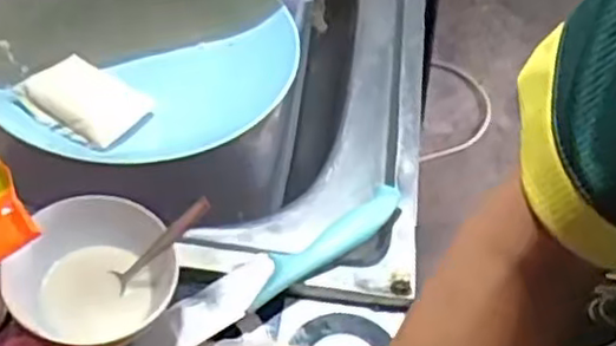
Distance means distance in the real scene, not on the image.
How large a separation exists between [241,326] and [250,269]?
0.157 feet

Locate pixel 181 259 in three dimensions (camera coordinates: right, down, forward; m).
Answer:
(-0.095, 0.064, 0.589)

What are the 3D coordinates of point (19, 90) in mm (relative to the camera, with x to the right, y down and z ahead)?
(-225, -64, 610)

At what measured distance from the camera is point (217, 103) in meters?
0.64

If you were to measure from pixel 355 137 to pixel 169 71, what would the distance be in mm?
170

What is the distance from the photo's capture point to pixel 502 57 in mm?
2017

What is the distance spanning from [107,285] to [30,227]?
11.7 centimetres

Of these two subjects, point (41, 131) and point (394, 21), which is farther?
point (394, 21)

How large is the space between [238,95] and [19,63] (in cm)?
18.2

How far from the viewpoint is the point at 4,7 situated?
626 millimetres

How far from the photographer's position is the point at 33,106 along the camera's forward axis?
60.6cm

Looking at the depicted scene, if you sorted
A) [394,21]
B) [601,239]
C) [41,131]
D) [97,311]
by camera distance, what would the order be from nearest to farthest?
[601,239]
[97,311]
[41,131]
[394,21]

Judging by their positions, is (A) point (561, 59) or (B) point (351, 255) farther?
(B) point (351, 255)

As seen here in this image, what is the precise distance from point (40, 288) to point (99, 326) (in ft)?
0.17

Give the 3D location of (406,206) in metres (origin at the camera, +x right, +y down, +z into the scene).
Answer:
(0.078, 0.027, 0.645)

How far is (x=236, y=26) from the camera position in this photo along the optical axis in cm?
71.0

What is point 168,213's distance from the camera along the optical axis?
656mm

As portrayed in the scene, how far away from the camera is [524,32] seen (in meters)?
2.13

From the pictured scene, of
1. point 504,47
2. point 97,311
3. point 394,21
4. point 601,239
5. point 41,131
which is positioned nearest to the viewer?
point 601,239

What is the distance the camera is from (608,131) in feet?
0.97

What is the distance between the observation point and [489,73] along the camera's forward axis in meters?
1.94

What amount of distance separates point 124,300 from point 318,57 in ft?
1.39

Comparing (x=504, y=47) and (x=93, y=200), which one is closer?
(x=93, y=200)
